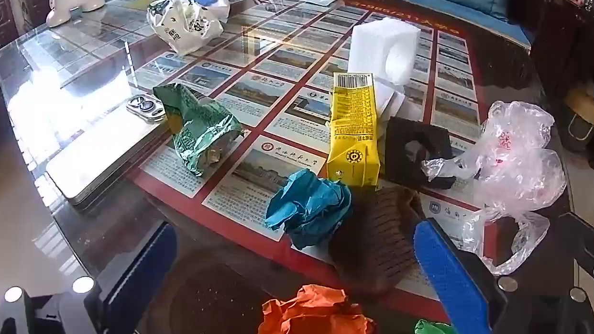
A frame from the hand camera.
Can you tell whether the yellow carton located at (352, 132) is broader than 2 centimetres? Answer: yep
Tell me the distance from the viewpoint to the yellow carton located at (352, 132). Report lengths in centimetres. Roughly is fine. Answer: approximately 22 centimetres
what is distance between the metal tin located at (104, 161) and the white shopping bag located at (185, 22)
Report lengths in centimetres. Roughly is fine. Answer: approximately 28 centimetres
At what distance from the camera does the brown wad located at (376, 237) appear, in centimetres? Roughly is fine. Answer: approximately 18 centimetres
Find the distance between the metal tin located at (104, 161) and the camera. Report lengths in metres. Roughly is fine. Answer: approximately 0.24 metres
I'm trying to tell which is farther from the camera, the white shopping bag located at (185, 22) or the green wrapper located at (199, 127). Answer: the white shopping bag
